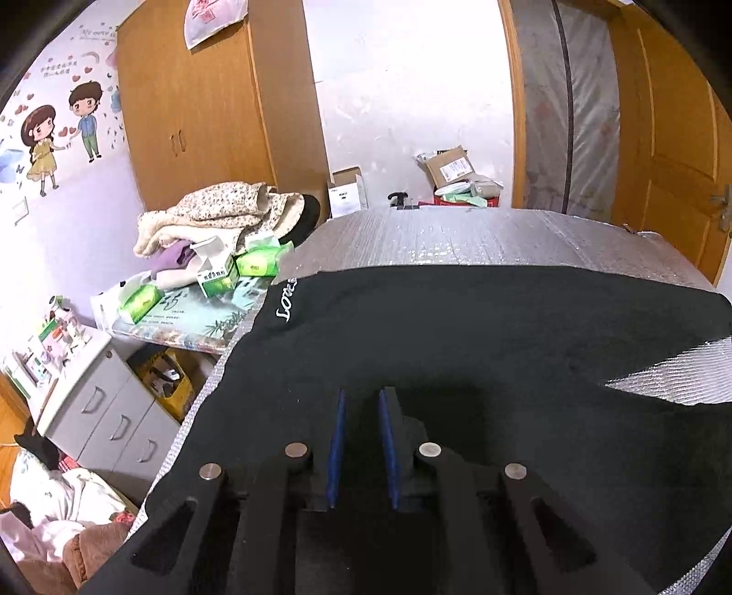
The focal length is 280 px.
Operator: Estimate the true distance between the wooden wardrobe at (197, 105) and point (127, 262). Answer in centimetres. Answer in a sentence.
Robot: It comes to 81.1 cm.
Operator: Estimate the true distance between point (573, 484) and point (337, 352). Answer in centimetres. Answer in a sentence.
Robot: It comes to 20.7 cm.
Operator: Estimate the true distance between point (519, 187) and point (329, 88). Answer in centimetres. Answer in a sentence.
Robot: It comes to 107.3 cm.
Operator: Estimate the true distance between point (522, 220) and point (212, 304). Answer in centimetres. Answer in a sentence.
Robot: It comes to 70.9 cm.
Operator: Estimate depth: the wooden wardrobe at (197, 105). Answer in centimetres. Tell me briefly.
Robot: Depth: 67.3 cm.
